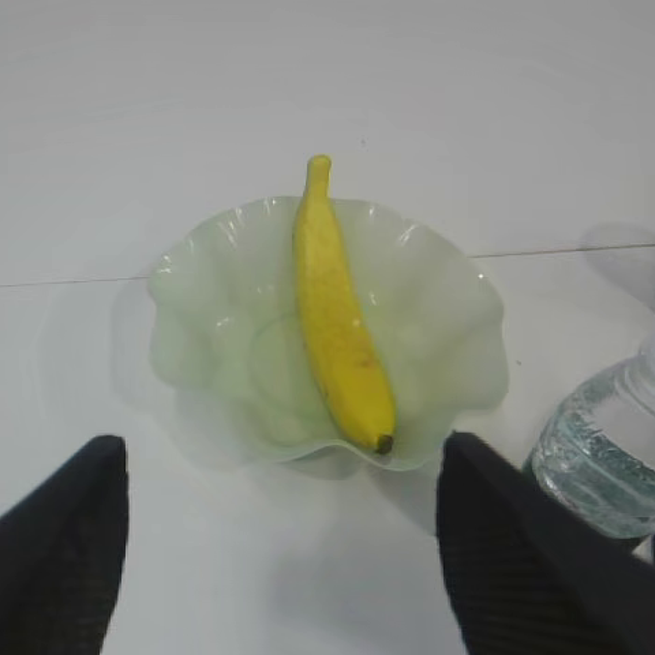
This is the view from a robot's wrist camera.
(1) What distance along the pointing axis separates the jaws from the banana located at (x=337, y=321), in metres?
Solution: 0.290 metres along the approach axis.
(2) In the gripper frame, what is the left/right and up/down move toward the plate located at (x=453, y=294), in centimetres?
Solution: Move the gripper 11.4 centimetres to the right and 7.7 centimetres down.
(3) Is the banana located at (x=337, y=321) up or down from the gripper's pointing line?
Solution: Move down.
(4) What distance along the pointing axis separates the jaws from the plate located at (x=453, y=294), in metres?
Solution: The plate located at (x=453, y=294) is 0.308 metres ahead.
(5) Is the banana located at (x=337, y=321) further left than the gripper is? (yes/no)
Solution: no
